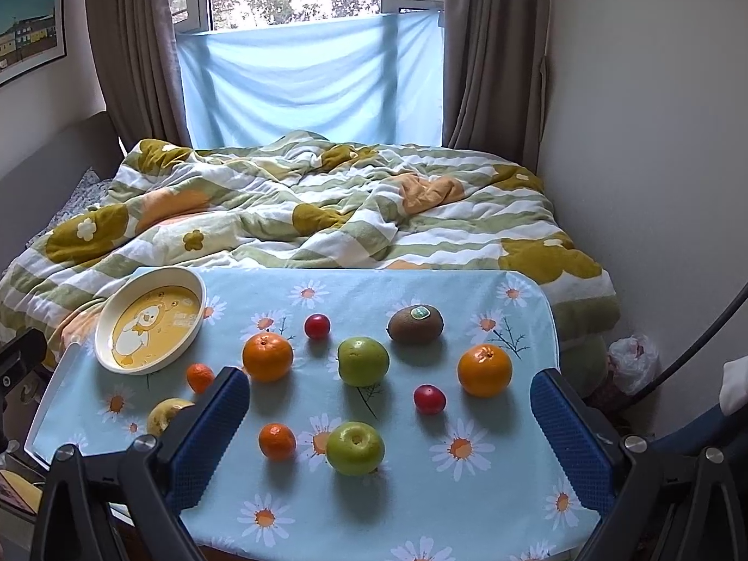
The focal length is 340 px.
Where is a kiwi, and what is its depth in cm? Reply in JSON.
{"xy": [418, 324], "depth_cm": 37.8}
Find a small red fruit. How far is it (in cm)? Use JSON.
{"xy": [430, 400], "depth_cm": 31.7}
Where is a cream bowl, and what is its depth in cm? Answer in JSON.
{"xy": [146, 307], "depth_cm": 42.1}
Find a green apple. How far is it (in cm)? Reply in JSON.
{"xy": [354, 444], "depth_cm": 26.0}
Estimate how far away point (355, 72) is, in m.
1.34
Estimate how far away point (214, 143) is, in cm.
152.6
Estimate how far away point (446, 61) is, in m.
1.19
